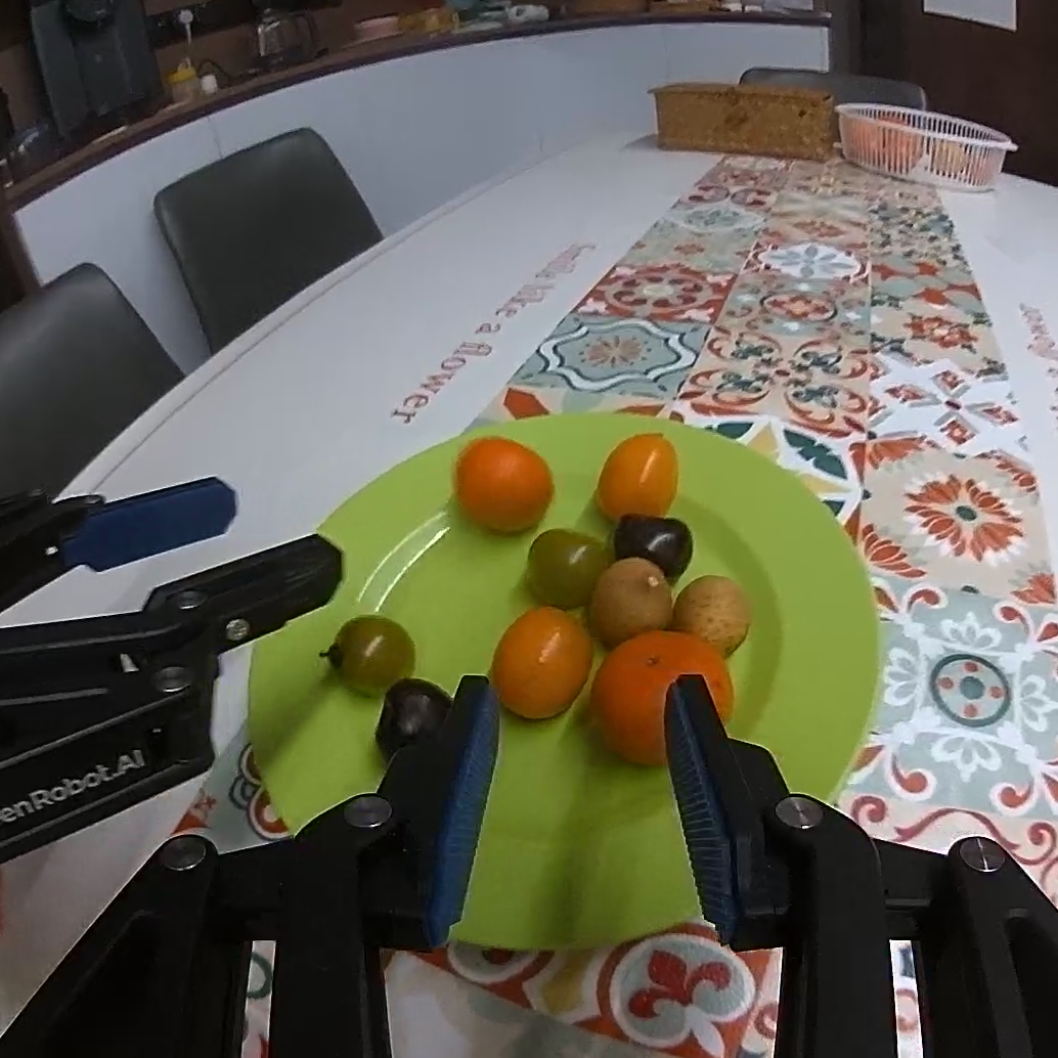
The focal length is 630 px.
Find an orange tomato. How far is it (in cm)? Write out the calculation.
Position in the image: (636, 674)
Edge pixels: (601, 733), (714, 651)
Span in the image = √((714 - 601)² + (733 - 651)²) = 140 px
Real span ≈ 3.9 cm
Distance = focal length × real span / span in the image = 630 × 3.9 / 140 = 17.6 cm
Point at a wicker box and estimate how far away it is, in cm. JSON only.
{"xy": [700, 116], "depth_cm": 75.5}
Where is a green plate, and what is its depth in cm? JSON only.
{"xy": [580, 858], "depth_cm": 15.5}
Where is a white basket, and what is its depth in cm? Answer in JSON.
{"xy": [887, 138], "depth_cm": 63.8}
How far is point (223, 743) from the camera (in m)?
0.204
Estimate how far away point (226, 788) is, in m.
0.189
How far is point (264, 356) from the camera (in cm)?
44.6
